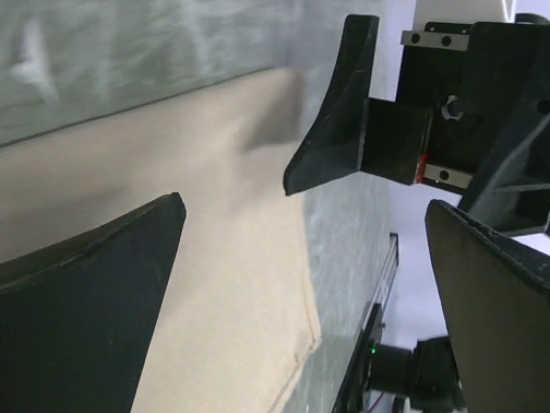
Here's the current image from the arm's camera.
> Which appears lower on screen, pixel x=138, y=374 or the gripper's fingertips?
Pixel x=138, y=374
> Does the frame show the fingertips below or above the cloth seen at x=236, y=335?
Above
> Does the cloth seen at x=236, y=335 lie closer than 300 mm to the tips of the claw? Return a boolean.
True
